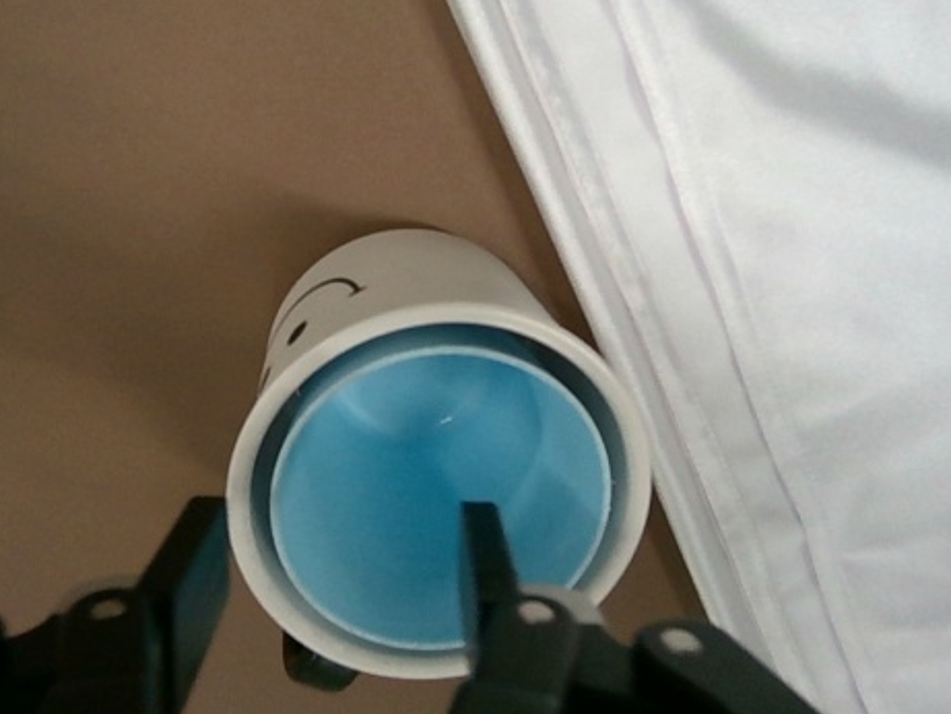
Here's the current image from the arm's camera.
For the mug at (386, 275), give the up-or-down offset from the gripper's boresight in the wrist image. Move 5.6 centimeters up.
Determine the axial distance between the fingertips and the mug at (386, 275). Around 3.9 centimeters forward.
